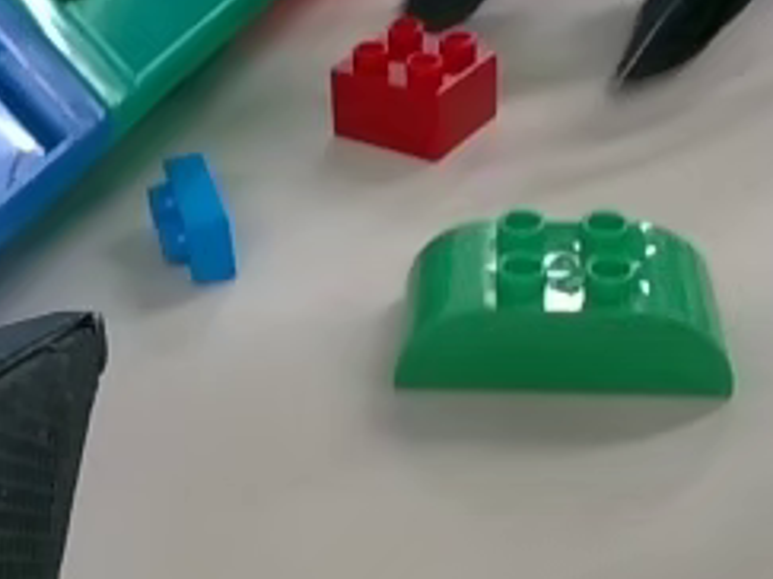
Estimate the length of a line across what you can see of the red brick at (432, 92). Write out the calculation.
Real size ≈ 4.3 cm
Edges: (332, 71), (494, 105)
Apparent size = √((494 − 332)² + (105 − 71)²) = 166 px
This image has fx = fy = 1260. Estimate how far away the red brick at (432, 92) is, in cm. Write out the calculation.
Depth = focal length × real size / apparent size = 1260 × 4.3 / 166 = 32.6 cm
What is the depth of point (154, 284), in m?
0.272
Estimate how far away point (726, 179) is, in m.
0.300
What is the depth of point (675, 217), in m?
0.288
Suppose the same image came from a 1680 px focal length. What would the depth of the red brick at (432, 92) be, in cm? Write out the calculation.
Depth = focal length × real size / apparent size = 1680 × 4.3 / 166 = 43.5 cm
